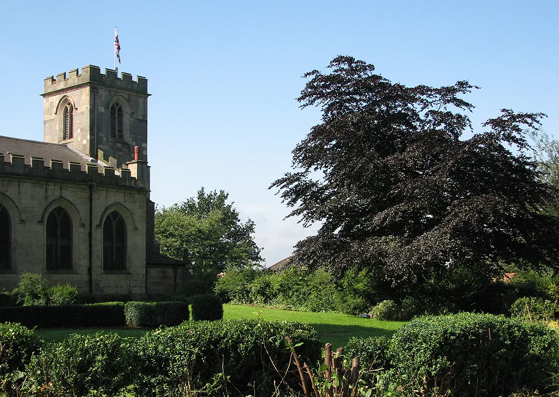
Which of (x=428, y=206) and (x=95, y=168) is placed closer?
(x=428, y=206)

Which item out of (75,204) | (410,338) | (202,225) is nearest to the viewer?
(410,338)

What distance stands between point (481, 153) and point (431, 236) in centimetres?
370

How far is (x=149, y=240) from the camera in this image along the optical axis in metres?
35.7

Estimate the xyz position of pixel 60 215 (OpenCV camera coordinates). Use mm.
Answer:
(-10214, 776, 30875)

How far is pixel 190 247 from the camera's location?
55000 millimetres

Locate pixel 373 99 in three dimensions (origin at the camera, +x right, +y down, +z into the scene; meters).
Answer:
(3.88, -4.08, 27.30)

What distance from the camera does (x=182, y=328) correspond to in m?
8.92

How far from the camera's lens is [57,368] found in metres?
8.58

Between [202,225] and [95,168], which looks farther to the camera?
[202,225]

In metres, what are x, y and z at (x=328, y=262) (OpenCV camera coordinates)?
(1.91, 2.48, 25.61)

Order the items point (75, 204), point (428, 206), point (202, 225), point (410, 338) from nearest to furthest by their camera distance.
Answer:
point (410, 338), point (428, 206), point (75, 204), point (202, 225)

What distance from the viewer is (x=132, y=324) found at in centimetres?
2295

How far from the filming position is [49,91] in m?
37.8

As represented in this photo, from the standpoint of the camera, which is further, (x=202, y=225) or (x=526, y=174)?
(x=202, y=225)

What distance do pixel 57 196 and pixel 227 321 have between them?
23.4 m

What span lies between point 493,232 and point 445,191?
2339 millimetres

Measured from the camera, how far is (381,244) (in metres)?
24.4

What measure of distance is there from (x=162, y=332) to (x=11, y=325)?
277 centimetres

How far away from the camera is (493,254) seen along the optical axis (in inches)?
963

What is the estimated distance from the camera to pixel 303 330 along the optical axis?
30.7 ft

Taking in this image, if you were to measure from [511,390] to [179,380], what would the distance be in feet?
16.5

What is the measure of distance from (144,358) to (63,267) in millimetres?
23657
